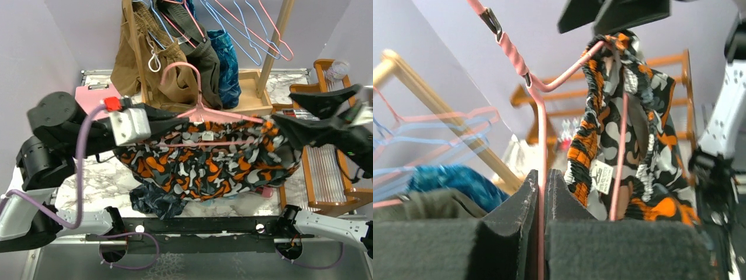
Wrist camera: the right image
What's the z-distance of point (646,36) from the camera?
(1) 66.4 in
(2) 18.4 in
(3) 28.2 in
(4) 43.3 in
3

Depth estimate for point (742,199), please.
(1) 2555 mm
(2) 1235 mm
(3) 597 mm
3

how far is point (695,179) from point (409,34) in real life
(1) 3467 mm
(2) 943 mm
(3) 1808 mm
2

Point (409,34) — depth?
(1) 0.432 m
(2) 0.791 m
2

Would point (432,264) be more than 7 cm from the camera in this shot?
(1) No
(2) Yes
1

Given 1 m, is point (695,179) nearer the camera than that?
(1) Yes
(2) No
1

